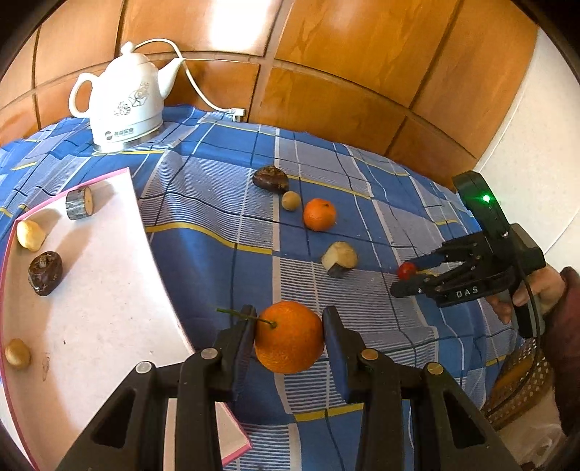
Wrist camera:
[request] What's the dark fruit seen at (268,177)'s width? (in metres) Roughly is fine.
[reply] 0.05 metres.
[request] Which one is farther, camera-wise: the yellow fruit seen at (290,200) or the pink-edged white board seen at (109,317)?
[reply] The yellow fruit.
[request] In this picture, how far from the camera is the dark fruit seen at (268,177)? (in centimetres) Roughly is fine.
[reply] 28 centimetres.
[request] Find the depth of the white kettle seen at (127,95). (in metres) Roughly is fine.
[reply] 0.21 metres.
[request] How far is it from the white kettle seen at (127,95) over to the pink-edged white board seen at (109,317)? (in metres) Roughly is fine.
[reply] 0.33 metres.
